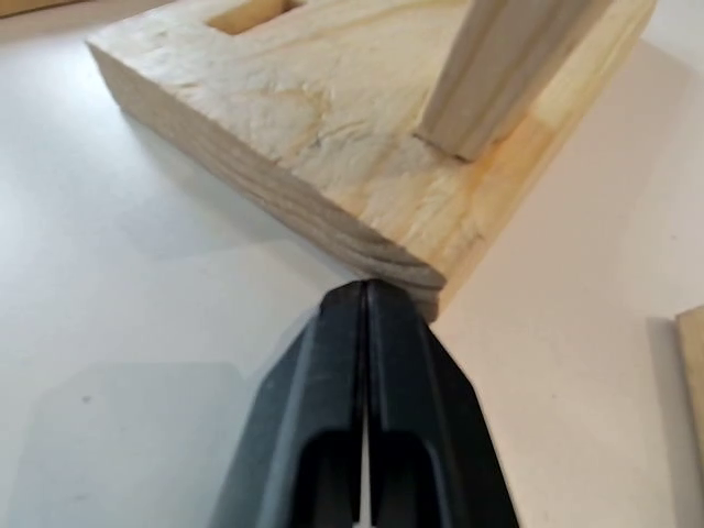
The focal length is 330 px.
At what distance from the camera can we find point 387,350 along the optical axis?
0.066 m

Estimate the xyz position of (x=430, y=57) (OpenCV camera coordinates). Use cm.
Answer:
(2.5, -7.6, 11.5)

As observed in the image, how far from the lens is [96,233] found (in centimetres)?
10.2

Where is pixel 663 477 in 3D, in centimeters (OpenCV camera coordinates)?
(7.9, 5.2, 8.5)

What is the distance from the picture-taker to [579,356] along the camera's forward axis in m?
0.098

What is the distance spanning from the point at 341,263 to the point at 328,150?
0.033m

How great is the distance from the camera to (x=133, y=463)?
0.075 m

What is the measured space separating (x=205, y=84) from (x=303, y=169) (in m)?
0.046

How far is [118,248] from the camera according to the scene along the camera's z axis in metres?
0.100

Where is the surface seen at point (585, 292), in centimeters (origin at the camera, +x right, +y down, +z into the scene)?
(7.4, 0.4, 10.9)

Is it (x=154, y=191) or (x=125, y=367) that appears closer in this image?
(x=125, y=367)

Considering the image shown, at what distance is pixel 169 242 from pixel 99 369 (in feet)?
0.129

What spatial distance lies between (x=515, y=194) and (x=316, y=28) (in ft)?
0.302

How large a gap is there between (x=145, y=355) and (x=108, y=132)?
0.090 metres

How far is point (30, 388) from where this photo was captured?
0.080 meters

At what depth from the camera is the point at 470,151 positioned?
88mm

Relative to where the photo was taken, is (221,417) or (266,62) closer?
(221,417)

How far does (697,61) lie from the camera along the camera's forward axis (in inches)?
8.14

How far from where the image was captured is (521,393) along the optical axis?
91 millimetres

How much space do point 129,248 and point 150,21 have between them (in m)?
0.081
